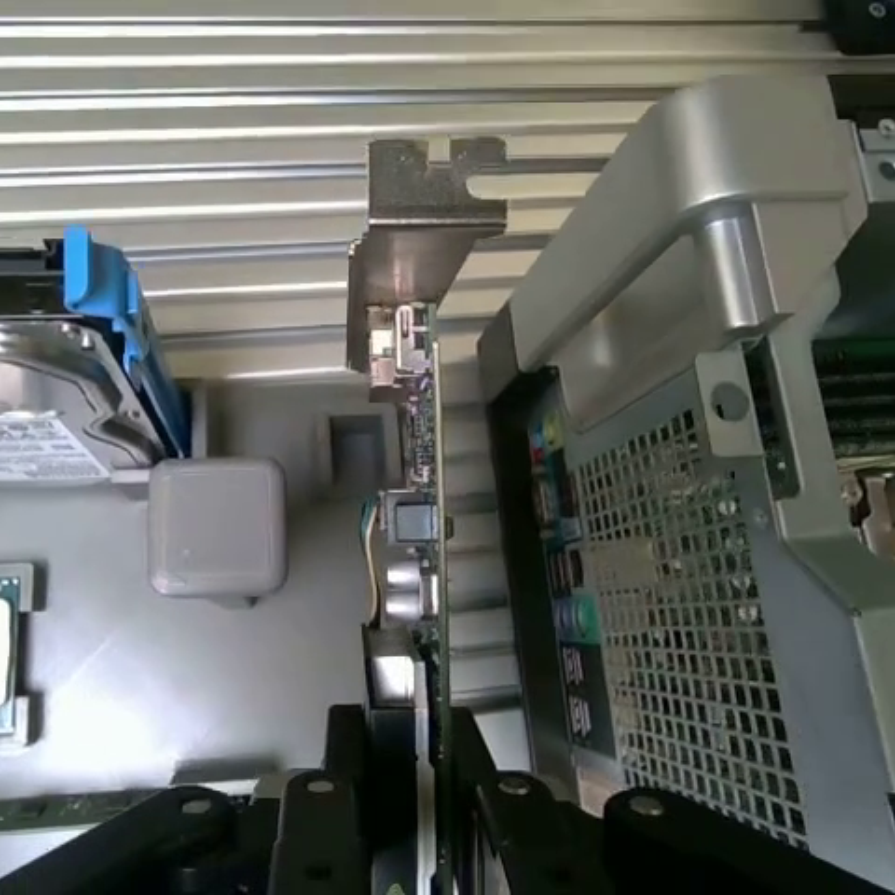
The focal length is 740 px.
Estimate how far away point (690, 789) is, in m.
0.195
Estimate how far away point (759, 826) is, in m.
0.167
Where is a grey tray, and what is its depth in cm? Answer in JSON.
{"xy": [88, 744], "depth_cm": 26.4}
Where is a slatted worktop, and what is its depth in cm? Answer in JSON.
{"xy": [217, 112], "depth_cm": 34.0}
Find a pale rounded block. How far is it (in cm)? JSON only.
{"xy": [217, 528], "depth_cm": 15.1}
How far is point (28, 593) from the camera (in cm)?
26.3
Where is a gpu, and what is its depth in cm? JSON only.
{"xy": [414, 532], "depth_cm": 14.1}
